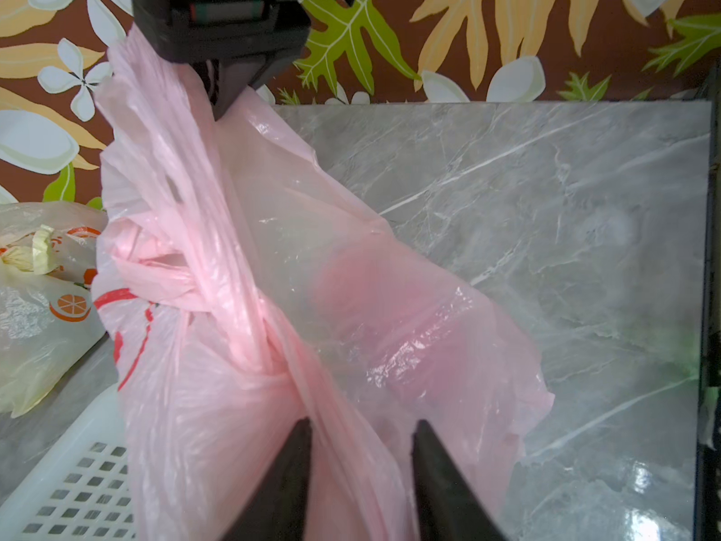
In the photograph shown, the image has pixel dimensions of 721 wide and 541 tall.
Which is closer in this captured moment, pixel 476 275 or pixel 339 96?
pixel 476 275

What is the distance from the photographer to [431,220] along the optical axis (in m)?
0.32

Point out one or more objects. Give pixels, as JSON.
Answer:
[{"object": "twisted knot", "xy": [266, 370]}]

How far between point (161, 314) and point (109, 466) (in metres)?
0.17

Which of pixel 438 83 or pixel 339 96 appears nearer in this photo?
pixel 438 83

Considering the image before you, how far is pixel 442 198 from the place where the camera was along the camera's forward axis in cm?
33.0

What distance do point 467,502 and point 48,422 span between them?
506 millimetres

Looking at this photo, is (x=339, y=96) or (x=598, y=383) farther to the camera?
(x=339, y=96)

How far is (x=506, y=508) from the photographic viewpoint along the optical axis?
19.4 cm

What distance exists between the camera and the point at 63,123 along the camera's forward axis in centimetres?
44.6

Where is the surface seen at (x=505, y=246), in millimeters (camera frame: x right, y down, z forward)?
(133, -21, 279)

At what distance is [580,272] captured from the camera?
0.25m

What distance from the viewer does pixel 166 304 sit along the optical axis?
0.439ft

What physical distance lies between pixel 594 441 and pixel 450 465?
186 millimetres

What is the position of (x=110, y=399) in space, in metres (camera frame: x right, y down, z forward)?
(-0.170, 0.082, 0.204)

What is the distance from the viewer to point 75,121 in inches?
17.95

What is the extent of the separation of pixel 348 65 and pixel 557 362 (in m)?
0.49

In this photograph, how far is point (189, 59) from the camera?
111 mm
